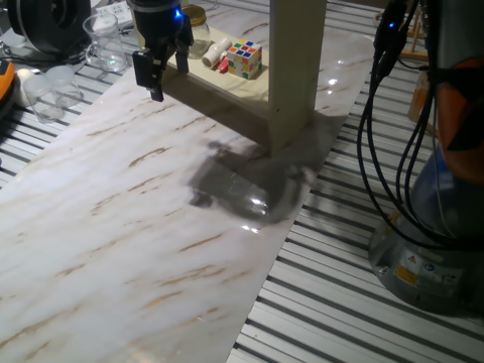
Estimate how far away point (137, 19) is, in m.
0.72
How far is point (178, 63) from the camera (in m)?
0.85
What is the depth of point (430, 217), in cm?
67.6
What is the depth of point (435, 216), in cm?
67.2
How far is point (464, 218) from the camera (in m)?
0.66
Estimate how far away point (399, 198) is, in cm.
73.8
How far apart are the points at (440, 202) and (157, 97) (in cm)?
48.1
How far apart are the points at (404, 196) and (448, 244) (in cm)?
9.5
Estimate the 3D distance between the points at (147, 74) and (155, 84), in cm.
3.5
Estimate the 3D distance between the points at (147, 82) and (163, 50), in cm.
5.9
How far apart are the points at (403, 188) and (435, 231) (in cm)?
8.8
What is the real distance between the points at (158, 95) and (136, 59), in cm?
8.4
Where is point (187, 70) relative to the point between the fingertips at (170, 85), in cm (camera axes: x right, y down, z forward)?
2.8, -3.1, 1.6
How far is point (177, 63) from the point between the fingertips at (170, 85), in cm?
4.8
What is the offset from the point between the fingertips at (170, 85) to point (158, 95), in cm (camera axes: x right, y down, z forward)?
-1.6, 2.6, -4.1
